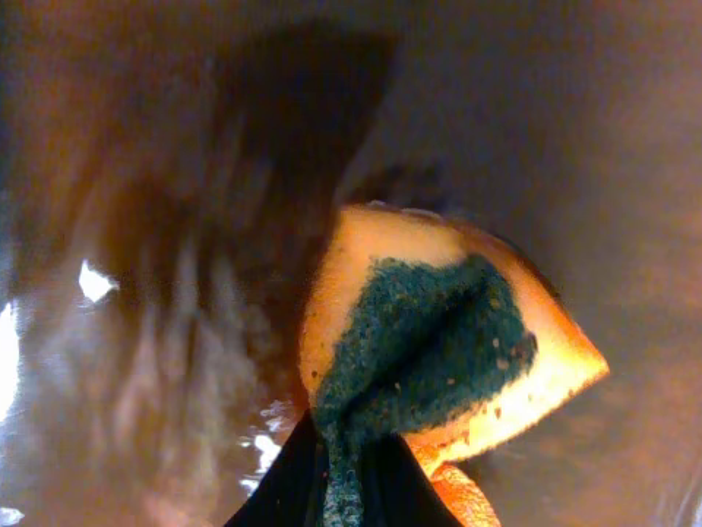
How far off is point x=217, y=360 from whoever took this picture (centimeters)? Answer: 9.3
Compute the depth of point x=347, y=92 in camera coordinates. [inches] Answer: 3.1
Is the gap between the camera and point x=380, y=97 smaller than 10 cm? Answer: yes
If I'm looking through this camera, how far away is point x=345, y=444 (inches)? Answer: 3.1
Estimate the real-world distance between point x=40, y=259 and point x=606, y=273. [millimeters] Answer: 106
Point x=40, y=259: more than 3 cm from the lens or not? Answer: yes
